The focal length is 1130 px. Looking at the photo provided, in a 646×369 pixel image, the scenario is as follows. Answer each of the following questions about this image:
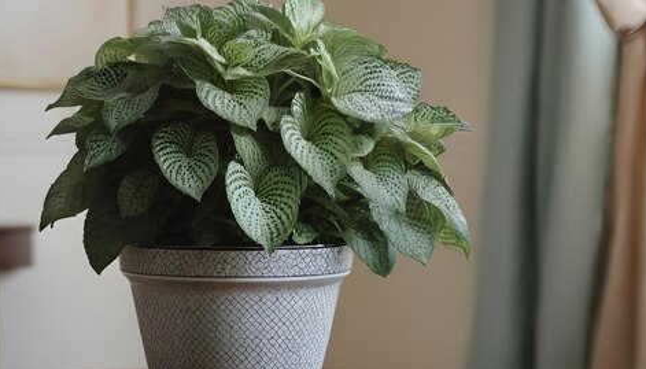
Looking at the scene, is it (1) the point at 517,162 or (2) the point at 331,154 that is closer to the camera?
(2) the point at 331,154

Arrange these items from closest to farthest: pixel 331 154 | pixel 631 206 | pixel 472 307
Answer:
pixel 331 154 → pixel 631 206 → pixel 472 307

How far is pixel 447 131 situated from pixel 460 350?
4.43 feet

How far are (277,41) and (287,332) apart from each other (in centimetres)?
31

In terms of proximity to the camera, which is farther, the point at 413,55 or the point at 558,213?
the point at 413,55

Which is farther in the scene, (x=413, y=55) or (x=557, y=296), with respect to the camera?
(x=413, y=55)

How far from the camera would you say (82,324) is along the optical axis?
277 centimetres

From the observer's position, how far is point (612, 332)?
2.02 m

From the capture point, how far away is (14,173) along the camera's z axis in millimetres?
2672

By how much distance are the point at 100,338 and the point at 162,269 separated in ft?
5.63

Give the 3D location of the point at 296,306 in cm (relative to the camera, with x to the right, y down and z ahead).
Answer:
(-3, 13, 116)

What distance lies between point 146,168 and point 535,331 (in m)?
1.31

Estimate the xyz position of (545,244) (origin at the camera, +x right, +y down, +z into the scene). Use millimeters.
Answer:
(443, 120, 2249)

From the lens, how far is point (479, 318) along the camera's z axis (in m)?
2.41

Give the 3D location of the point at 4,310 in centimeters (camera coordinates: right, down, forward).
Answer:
(-76, 30, 269)

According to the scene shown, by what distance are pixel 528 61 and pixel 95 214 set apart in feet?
4.47

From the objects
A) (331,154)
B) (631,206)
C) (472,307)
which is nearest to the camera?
(331,154)

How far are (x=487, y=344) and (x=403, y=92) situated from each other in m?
1.33

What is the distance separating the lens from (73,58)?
2.72 m

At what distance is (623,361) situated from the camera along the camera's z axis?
2.02m

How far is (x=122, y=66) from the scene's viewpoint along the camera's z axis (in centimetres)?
118

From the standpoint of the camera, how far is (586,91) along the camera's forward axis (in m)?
2.14

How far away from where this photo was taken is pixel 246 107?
1099 millimetres
